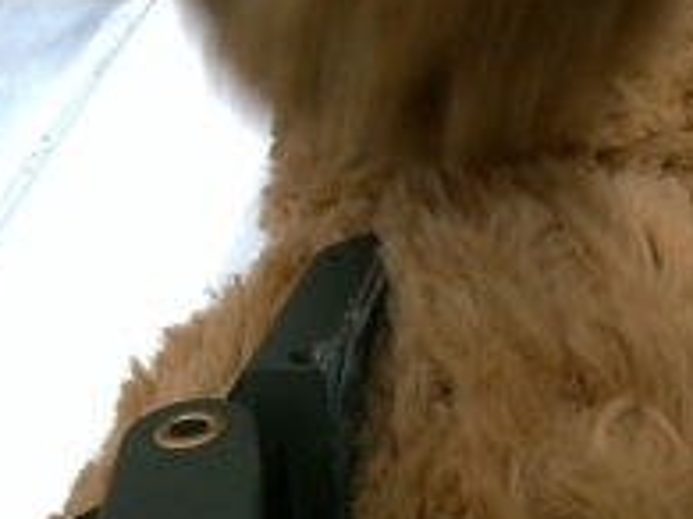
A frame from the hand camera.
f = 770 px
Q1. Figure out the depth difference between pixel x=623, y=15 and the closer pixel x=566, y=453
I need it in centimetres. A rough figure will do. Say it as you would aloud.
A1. Three centimetres.

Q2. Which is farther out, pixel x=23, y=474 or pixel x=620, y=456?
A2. Pixel x=23, y=474.

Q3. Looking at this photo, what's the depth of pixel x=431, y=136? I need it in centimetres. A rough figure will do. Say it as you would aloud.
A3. Eleven centimetres.

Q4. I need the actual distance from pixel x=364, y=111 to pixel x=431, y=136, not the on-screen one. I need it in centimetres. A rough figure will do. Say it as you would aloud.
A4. One centimetre.

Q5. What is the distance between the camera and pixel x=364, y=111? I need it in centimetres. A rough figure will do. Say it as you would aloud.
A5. Eleven centimetres.

